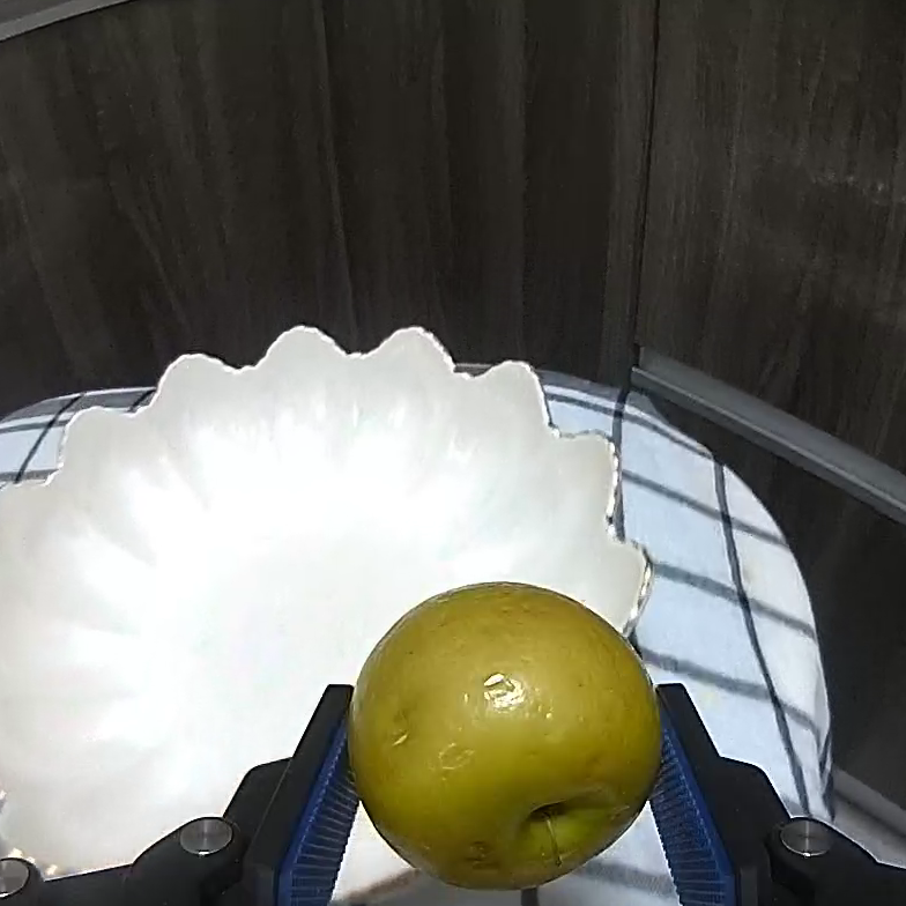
1. narrower than 3 centimetres, the green apple?
no
2. Pick the nearer of the white scalloped bowl and the green apple.
the green apple
